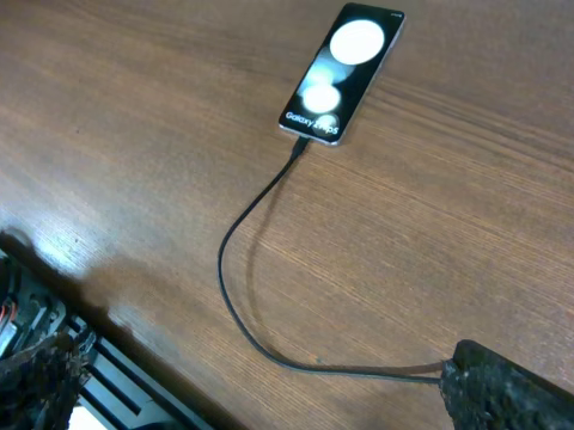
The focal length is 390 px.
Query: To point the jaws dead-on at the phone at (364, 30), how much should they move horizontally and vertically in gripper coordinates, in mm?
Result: 103 millimeters to the right / 78 millimeters up
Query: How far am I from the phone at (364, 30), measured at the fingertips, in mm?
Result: 413 millimeters
